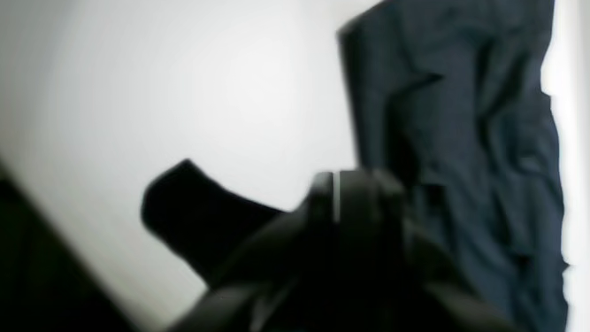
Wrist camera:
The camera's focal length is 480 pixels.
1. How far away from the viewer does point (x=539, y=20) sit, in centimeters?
52.2 centimeters.
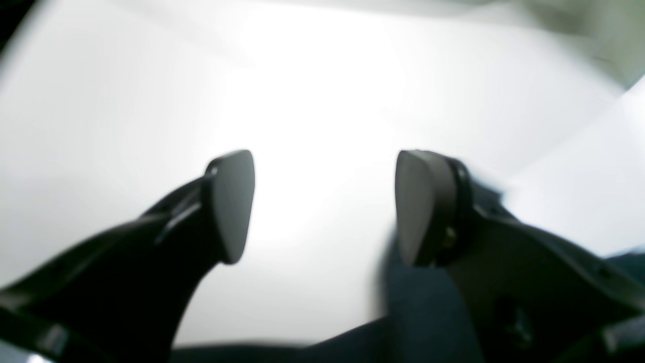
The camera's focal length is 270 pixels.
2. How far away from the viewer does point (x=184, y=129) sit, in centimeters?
31.4 centimeters.
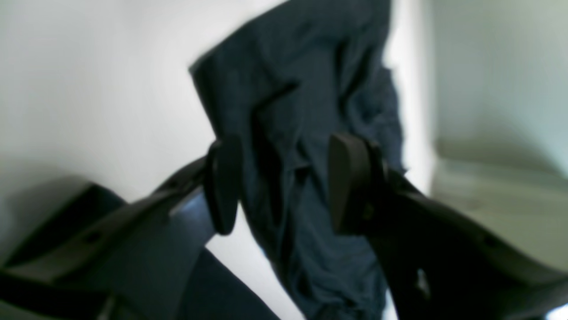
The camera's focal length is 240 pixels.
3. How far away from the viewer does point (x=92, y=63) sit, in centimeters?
13.3 centimeters.
